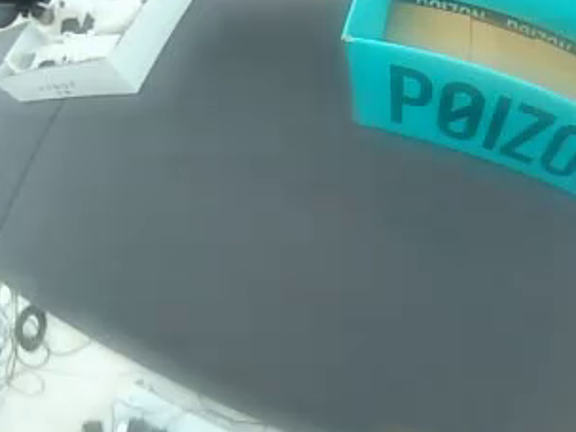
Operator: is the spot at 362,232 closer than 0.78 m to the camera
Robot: Yes
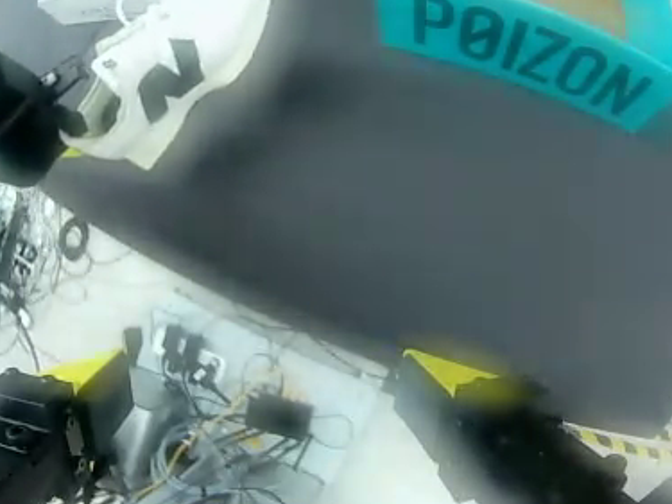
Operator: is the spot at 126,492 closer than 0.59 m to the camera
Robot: No
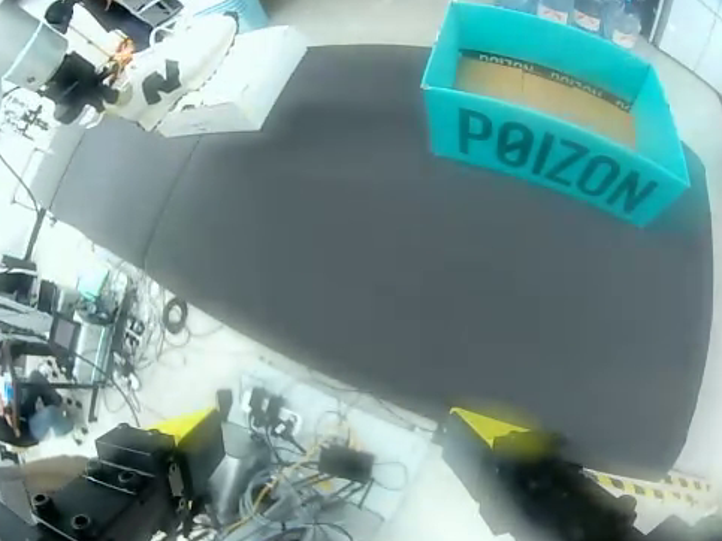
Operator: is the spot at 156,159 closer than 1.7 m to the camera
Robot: Yes
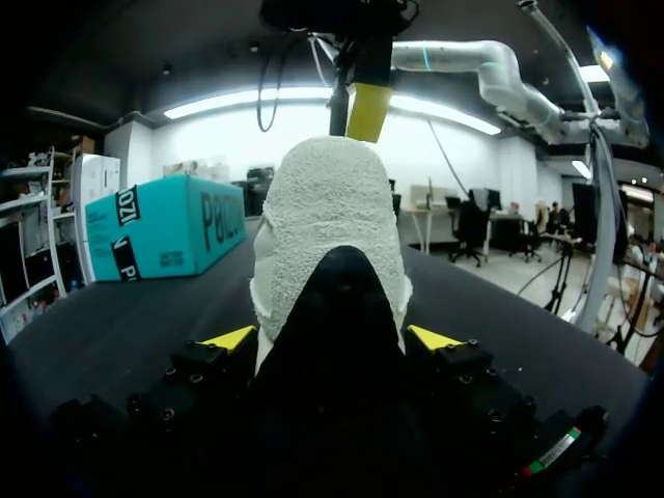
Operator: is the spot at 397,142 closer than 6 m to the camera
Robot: Yes
